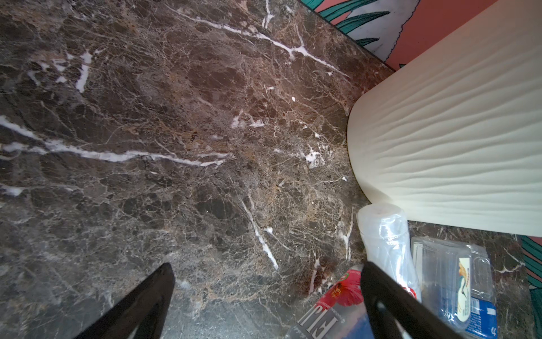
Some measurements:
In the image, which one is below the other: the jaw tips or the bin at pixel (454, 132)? the jaw tips
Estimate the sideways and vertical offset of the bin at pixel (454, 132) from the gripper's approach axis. 17.9 centimeters right / 3.2 centimeters up
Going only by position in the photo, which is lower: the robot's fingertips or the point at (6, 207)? the robot's fingertips
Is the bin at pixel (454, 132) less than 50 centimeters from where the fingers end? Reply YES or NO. YES
